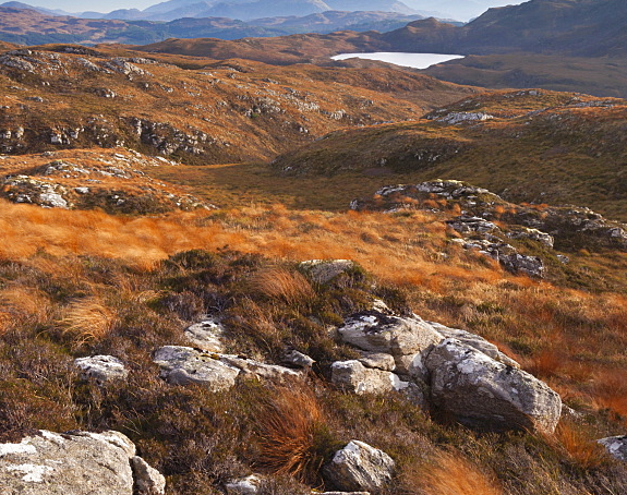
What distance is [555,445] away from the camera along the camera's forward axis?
6820 mm

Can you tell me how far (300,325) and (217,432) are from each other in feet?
11.7

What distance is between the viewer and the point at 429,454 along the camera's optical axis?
6010 mm

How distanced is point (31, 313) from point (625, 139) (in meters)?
54.7

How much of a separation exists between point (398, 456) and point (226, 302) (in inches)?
184

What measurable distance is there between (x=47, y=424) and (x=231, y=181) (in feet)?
190

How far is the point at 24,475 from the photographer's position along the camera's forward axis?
12.5 ft

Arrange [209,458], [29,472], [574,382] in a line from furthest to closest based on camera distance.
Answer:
[574,382]
[209,458]
[29,472]

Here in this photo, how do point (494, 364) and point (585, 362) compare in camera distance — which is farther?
point (585, 362)

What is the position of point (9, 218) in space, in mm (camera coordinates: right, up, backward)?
(-11015, 1053, -15938)

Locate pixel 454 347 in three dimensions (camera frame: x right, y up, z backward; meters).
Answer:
(2.53, -1.80, -8.33)

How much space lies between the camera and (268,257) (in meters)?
12.6

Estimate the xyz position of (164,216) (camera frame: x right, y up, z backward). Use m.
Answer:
(-9.55, 1.99, -28.39)

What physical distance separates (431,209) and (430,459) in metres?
28.3

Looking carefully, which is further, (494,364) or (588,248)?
(588,248)

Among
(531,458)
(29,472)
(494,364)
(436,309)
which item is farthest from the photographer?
(436,309)

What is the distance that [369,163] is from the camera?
6052 centimetres

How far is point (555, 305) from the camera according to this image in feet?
51.2

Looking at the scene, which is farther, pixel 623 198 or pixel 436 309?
pixel 623 198

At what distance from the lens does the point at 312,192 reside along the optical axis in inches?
2035

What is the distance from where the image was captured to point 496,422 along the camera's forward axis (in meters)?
7.35

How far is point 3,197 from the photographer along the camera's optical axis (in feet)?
102

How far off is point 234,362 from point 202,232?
12.9m
